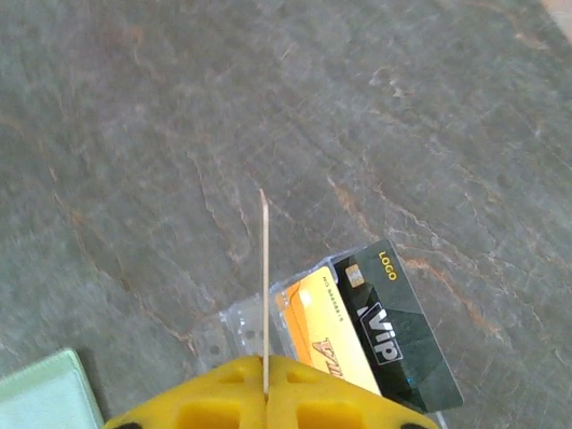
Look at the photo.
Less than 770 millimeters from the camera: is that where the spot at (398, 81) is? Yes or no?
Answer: Yes
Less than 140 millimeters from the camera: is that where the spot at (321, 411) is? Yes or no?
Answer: Yes
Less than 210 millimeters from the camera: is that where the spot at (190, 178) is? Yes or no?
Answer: No
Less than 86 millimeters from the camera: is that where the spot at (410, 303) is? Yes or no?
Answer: No
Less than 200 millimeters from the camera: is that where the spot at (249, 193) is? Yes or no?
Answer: No
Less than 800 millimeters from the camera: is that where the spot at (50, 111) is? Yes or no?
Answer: Yes
